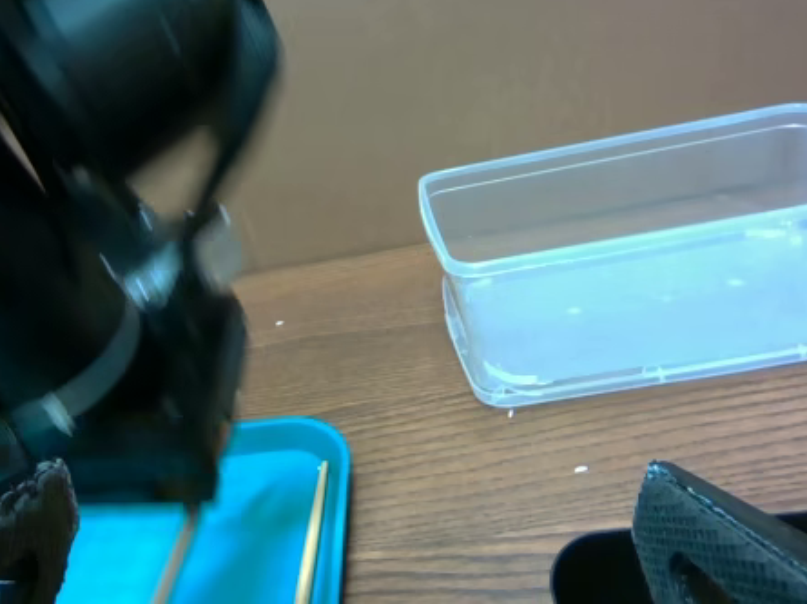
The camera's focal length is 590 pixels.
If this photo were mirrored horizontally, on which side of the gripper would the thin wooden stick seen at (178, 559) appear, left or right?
right
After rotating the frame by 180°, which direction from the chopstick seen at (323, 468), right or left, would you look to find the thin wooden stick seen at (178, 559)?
right
